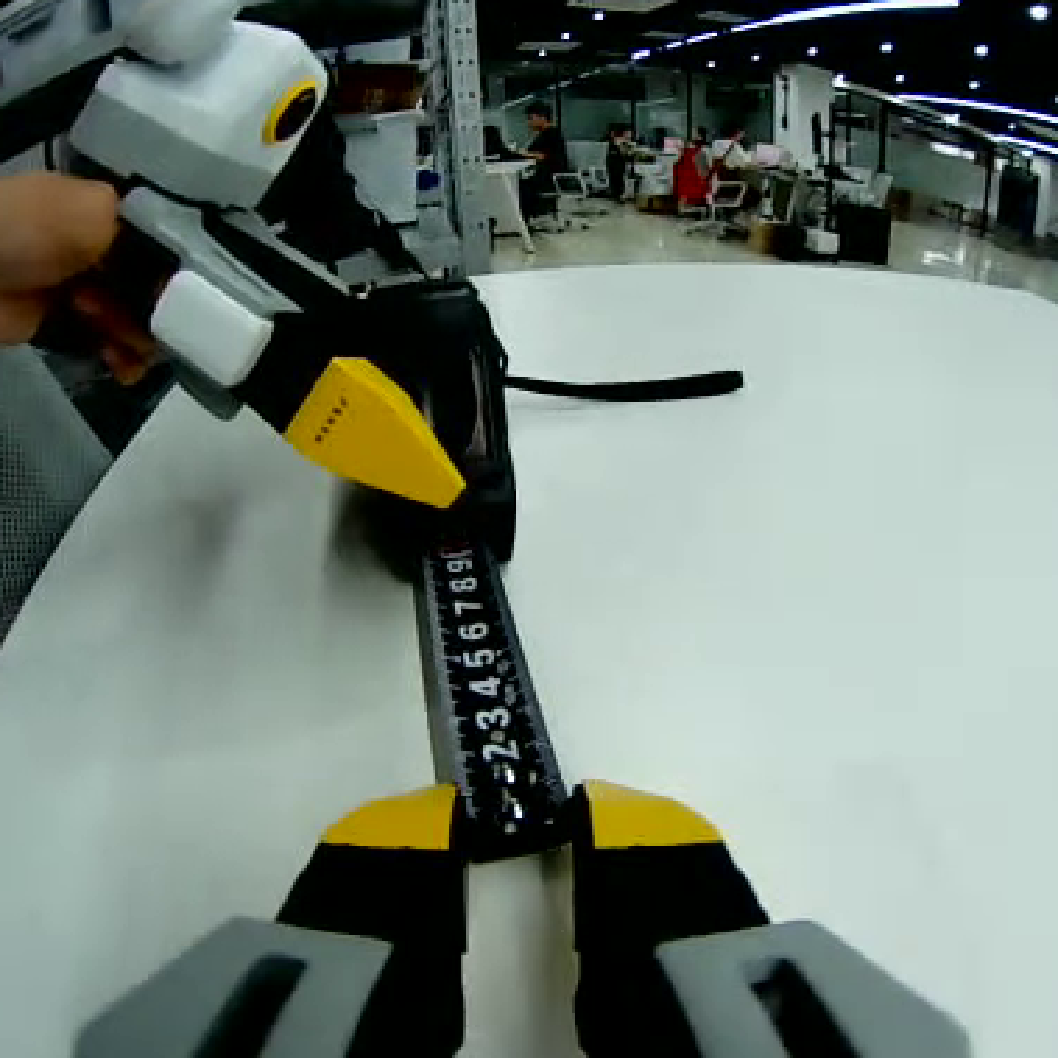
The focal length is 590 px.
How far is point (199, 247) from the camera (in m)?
0.140
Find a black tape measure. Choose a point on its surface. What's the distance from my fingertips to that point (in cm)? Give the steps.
Where the fingertips would meet: pixel (546, 777), depth ≈ 12.5 cm
Black tape measure: pixel (489, 732), depth ≈ 13.0 cm
Ahead = object depth - fingertip depth = 13.0 - 12.5 = 0.5 cm
Right of the fingertips ≈ -1.3 cm
Down from the fingertips ≈ -0.9 cm
Distance = sqrt(ahead^2 + right^2 + down^2) = sqrt(0.5^2 + (-1.3)^2 + (-0.9)^2) = 1.7 cm
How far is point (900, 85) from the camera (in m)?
4.048
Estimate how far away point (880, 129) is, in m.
4.284
